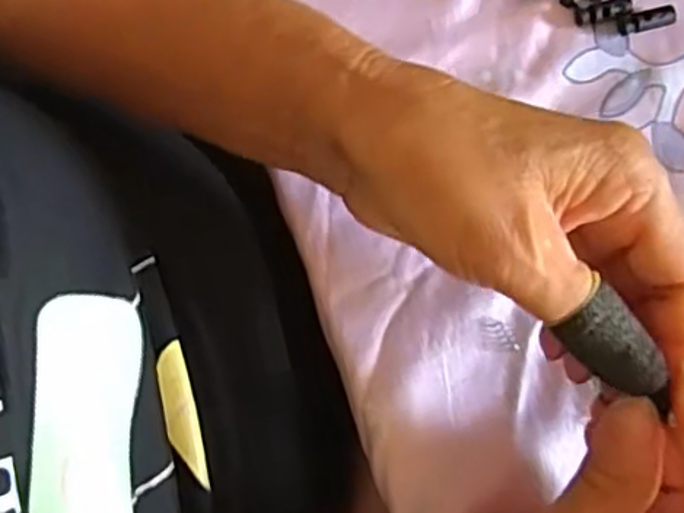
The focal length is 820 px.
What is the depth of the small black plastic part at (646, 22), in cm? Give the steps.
Endpoints: (616, 26), (676, 13)
True size ≈ 2.8 cm
Apparent size = √((676 − 616)² + (26 − 13)²) = 61 px
Depth = focal length × true size ÷ apparent size = 820 × 2.8 ÷ 61 = 37.6 cm
